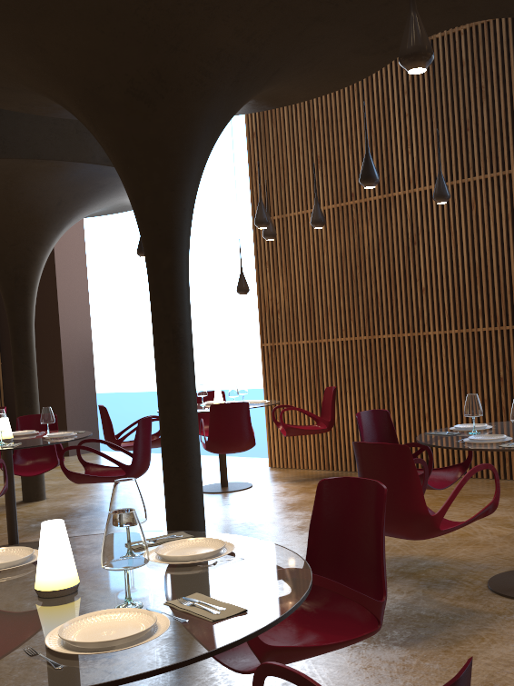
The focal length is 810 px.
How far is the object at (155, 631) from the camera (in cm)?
218.6
